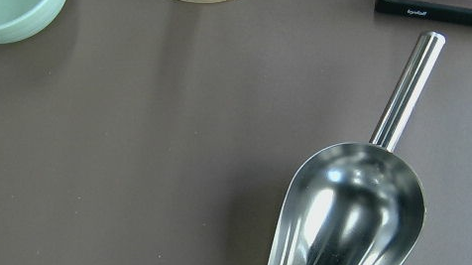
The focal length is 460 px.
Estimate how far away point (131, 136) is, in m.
0.386
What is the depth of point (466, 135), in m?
0.374
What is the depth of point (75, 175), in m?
0.381
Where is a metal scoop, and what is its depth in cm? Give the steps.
Location: (352, 211)
Edge pixels: (313, 155), (424, 210)
Apparent size = √((424 − 313)² + (210 − 155)²) = 124 px
Physical size ≈ 8.6 cm
Depth = focal length × physical size ÷ apparent size = 460 × 8.6 ÷ 124 = 31.9 cm
